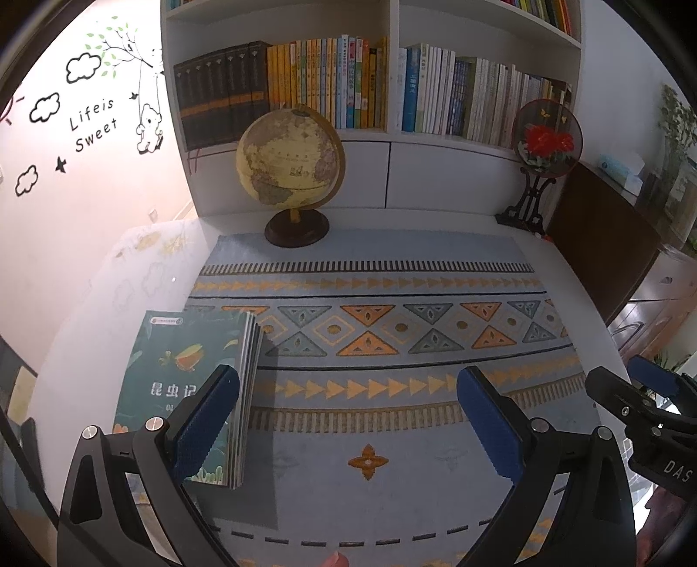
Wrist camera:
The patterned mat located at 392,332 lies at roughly 38.7 cm from the camera.
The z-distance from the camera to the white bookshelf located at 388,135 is 50.7 cm.
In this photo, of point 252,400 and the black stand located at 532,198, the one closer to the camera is point 252,400.
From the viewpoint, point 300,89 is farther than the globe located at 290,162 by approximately 8.9 cm.
